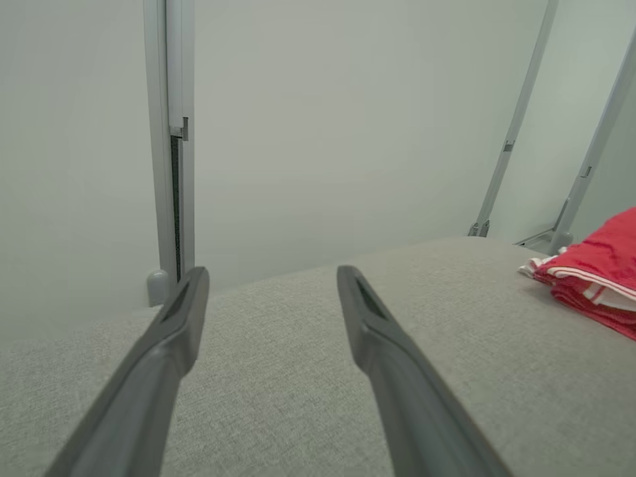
The surface at (24, 72) is at a depth of 14 in.
The camera is separated from the surface at (466, 230) by 47 in.
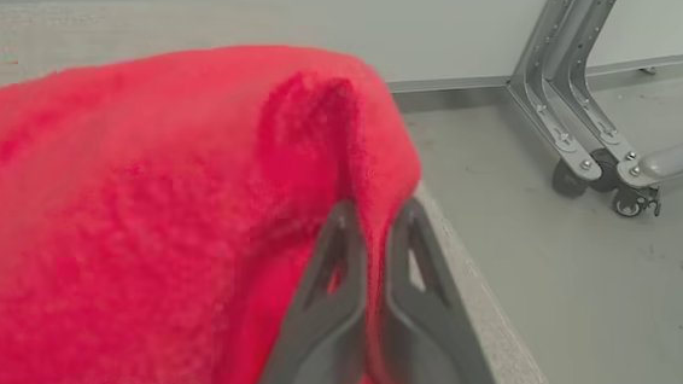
The pale floor at (678, 353) is at a depth of 27 in.
The camera is separated from the surface at (665, 295) by 30 in.
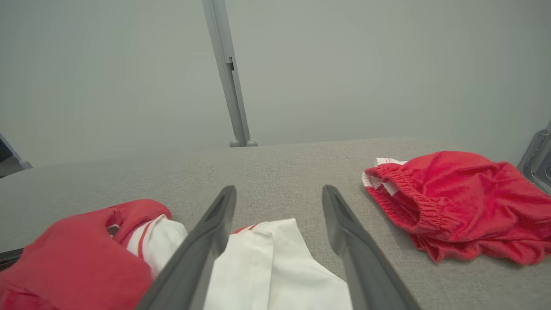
The surface at (478, 88) is at a depth of 23 in.
The camera is separated from the white cloth at (258, 267) by 7 in.
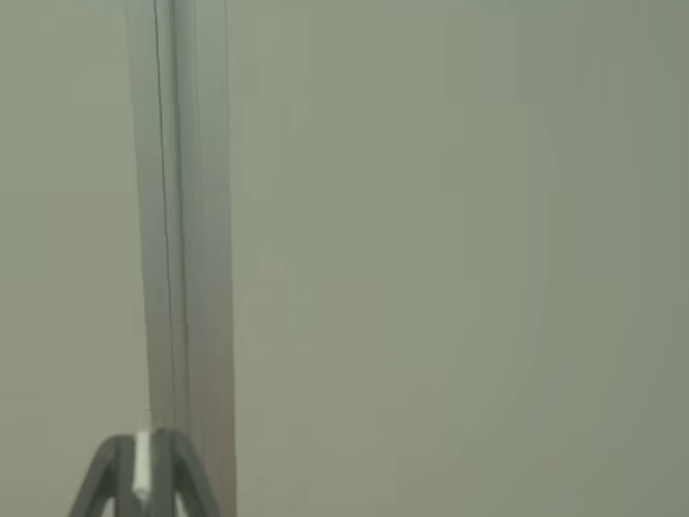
The vertical metal strip at (186, 183) is at a depth of 18 in.
The camera is separated from the surface at (483, 278) by 18 in.
